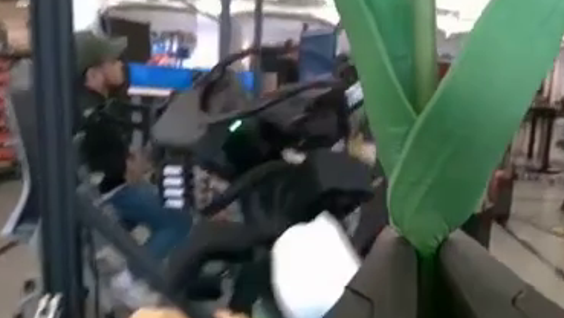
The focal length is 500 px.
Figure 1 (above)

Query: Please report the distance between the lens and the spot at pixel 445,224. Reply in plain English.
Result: Estimated at 8.9 centimeters.
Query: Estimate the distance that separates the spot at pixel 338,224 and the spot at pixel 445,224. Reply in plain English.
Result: About 25.8 centimeters apart.
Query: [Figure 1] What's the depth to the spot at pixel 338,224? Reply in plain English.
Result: Its depth is about 34.5 centimeters.
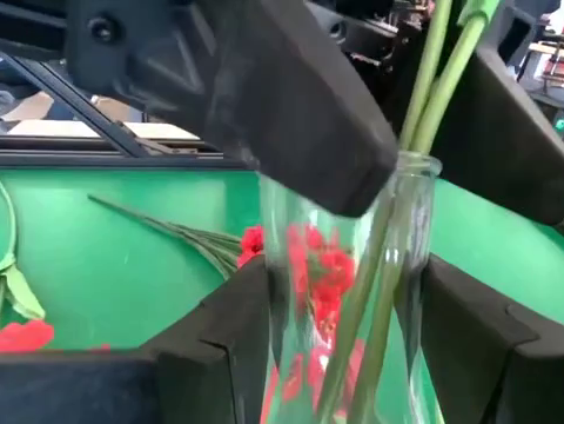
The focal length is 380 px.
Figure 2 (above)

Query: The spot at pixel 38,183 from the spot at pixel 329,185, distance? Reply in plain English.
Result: Approximately 48.1 centimeters.
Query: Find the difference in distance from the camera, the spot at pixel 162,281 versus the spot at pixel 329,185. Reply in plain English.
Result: Around 25.9 centimeters, I think.
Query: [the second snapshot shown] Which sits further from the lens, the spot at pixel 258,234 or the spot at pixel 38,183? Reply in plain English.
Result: The spot at pixel 38,183 is farther.
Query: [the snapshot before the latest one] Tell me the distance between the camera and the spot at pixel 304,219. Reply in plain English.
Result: I'd estimate 34.1 centimeters.
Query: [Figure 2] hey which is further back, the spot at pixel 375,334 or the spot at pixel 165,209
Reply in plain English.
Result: That's the spot at pixel 165,209.
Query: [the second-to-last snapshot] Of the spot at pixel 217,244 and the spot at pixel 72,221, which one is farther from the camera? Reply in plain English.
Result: The spot at pixel 72,221 sits farther back.
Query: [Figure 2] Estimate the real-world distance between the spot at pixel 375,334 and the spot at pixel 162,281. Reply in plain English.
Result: About 26.5 centimeters apart.
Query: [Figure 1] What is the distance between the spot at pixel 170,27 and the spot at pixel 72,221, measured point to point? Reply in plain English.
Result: That's roughly 386.2 centimeters.
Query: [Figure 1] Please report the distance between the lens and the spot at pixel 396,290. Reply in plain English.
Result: I'd estimate 7.1 centimeters.
